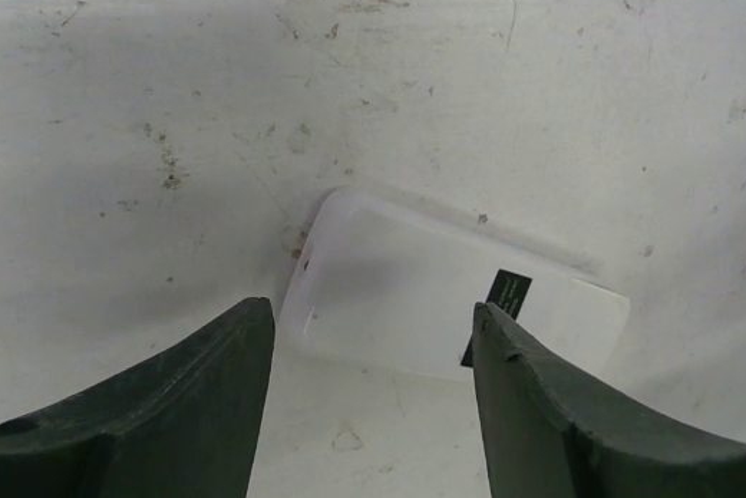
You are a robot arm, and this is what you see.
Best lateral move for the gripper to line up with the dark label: right.
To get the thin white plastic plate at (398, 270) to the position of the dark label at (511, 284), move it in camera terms 4cm to the right, 1cm down and 2cm forward.
